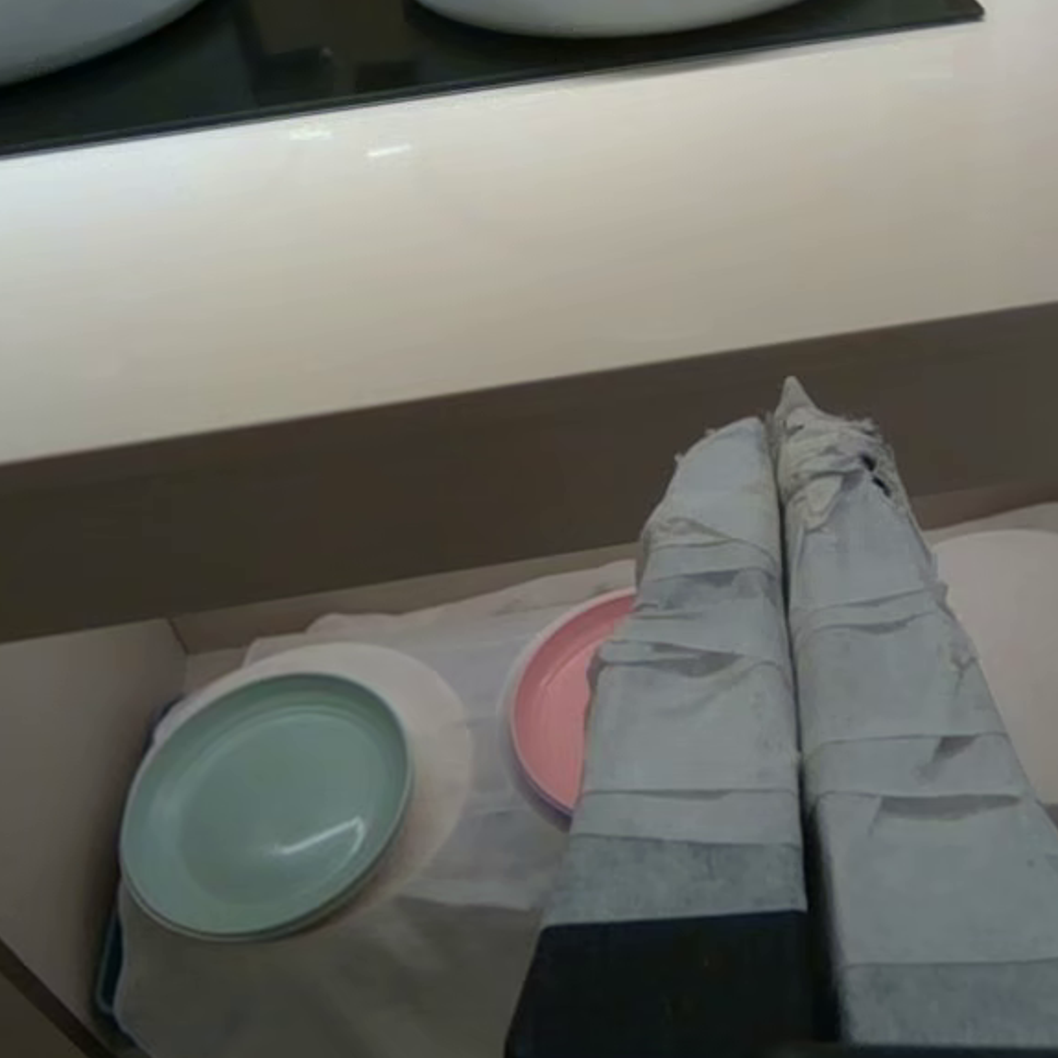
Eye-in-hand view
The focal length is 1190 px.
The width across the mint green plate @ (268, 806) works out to 0.185 m.
